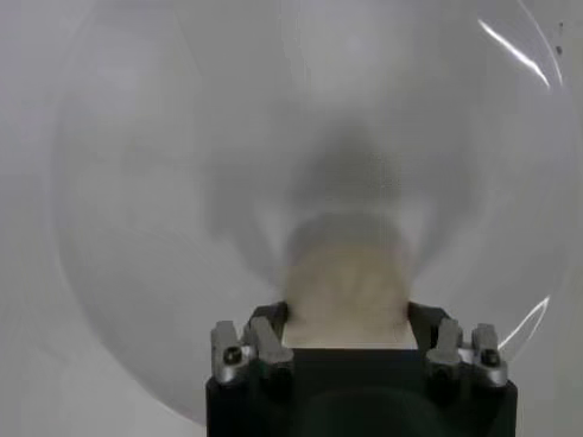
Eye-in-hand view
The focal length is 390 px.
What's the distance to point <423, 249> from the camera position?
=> Roughly 24.9 cm
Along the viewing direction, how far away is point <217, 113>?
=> Roughly 24.1 cm
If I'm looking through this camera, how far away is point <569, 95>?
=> Roughly 24.7 cm
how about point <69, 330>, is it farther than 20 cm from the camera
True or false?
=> True
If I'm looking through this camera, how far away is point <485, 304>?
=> Roughly 25.0 cm
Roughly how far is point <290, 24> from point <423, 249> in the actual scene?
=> Roughly 16.4 cm
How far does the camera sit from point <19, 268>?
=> Roughly 25.0 cm
